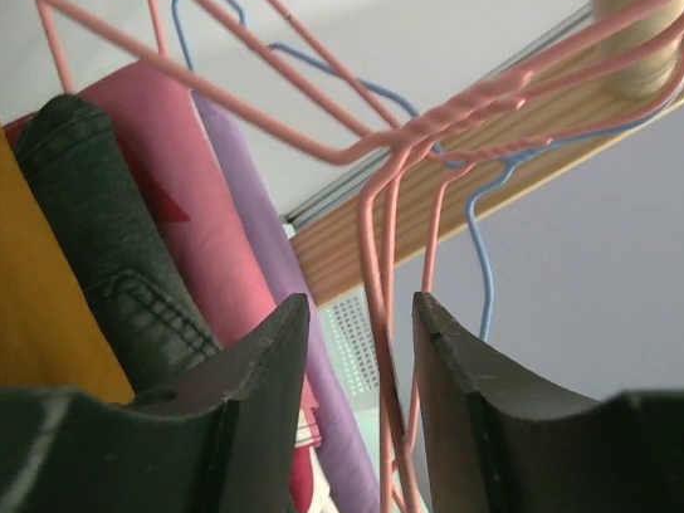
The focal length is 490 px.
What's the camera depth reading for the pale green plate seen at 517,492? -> I can't see the pale green plate here.
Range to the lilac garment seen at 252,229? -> Roughly 0.275m from the viewpoint.
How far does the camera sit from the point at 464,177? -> I'd say 0.236m.
